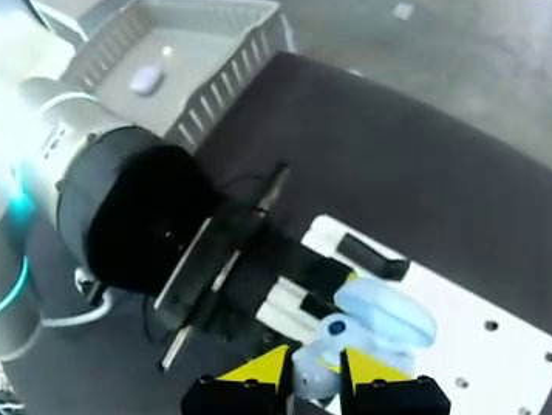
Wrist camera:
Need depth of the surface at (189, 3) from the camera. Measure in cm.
Approximately 43.3 cm.
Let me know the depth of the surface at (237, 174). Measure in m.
Approximately 0.359 m.
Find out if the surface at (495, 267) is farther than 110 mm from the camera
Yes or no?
Yes.
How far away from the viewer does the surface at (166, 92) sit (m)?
Approximately 0.446 m.
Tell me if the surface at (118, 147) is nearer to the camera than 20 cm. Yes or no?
Yes.
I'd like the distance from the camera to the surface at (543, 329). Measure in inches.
Approximately 8.6 in.
